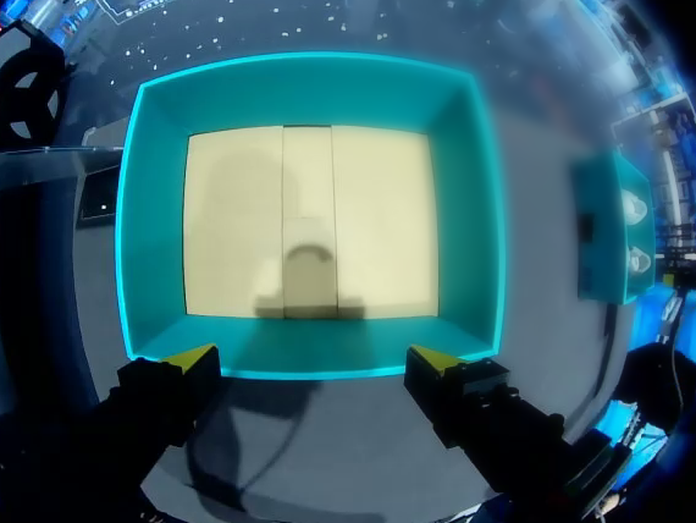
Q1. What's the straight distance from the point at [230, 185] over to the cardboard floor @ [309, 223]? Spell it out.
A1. Five inches

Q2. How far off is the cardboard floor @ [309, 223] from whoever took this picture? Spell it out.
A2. Thirteen inches

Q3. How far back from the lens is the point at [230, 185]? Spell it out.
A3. Twelve inches

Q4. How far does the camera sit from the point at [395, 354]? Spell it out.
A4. Nine inches

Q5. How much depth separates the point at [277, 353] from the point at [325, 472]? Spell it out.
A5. Five inches

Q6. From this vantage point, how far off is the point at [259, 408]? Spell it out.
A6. Thirteen inches

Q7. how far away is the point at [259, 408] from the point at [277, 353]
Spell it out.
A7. Seven inches

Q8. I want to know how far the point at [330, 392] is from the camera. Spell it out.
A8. Thirteen inches

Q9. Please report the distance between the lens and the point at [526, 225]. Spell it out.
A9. Fifteen inches

